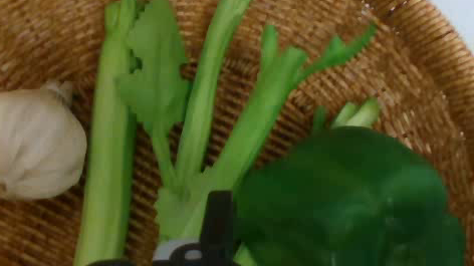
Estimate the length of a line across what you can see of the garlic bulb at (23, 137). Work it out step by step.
Actual size ≈ 4.2 cm
Endpoints: (13, 90), (36, 198)
Size in the image = √((36 - 13)² + (198 - 90)²) = 110 px
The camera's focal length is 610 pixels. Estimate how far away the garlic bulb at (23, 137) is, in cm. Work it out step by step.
Depth = focal length × actual size / size in the image = 610 × 4.2 / 110 = 23.3 cm
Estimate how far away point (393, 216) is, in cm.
21.5
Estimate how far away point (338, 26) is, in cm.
27.1
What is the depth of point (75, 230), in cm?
26.6
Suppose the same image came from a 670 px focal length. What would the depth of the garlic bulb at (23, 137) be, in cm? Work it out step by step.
Depth = focal length × actual size / size in the image = 670 × 4.2 / 110 = 25.6 cm
